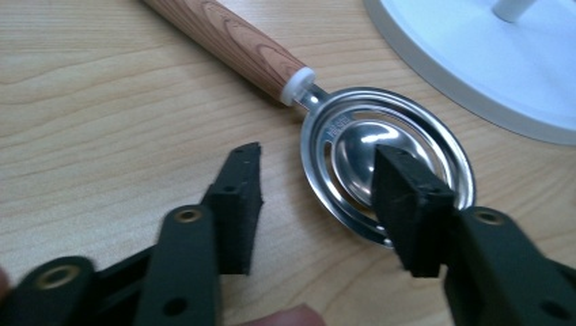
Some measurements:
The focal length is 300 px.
The wood-grain handle at (227,37) lies at roughly 0.124 meters from the camera.
The 3D distance between the spot at pixel (488,154) and the wood-grain handle at (227,37) comes to 0.140 meters.
In this image, the depth of the spot at pixel (424,76) is roughly 0.167 meters.
In this image, the spot at pixel (234,57) is behind the spot at pixel (413,307) by roughly 0.021 meters.
Of the spot at pixel (27,67) and the spot at pixel (519,151), the camera is farther from the spot at pixel (519,151).
Looking through the camera, the spot at pixel (321,42) is about 0.163 meters away.
